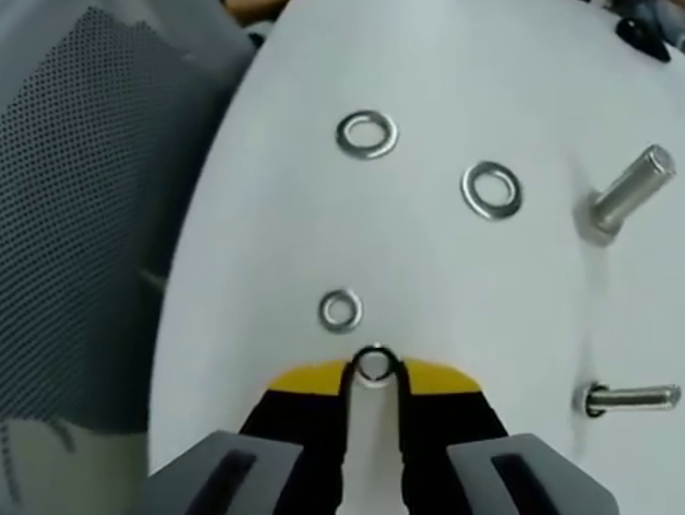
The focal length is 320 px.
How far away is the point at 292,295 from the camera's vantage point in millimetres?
147

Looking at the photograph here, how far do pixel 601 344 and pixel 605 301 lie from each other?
0.078 ft

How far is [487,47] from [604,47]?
18.8 centimetres

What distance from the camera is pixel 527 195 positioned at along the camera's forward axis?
0.155 m

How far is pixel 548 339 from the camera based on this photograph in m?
0.128

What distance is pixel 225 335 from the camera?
0.470 feet

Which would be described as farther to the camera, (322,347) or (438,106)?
(438,106)

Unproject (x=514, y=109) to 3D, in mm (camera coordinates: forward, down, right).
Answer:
(177, -99, 116)

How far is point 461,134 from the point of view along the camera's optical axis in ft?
0.563

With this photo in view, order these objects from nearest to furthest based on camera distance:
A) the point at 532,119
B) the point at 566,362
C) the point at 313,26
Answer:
the point at 566,362
the point at 532,119
the point at 313,26

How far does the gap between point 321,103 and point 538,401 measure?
210 millimetres

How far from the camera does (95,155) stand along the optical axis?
0.421 feet

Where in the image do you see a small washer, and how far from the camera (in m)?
[375, 363], 0.133 m

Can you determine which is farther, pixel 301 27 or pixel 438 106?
pixel 301 27

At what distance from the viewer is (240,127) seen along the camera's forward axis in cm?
18.7

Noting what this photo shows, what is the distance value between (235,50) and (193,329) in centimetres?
21.3

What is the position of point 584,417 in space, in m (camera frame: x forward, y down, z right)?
(0.111, 0.085, 0.118)

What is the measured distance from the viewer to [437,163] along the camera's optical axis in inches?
6.53
